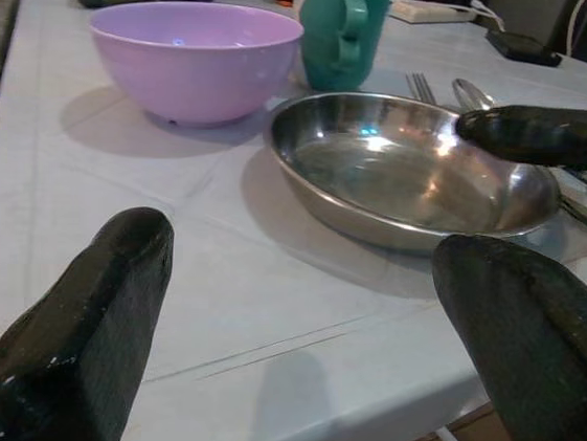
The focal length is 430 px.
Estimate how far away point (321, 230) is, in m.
0.216
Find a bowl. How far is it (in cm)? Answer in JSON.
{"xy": [202, 64], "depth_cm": 23.8}
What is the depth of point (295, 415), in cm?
13.5
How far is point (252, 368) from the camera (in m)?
0.148
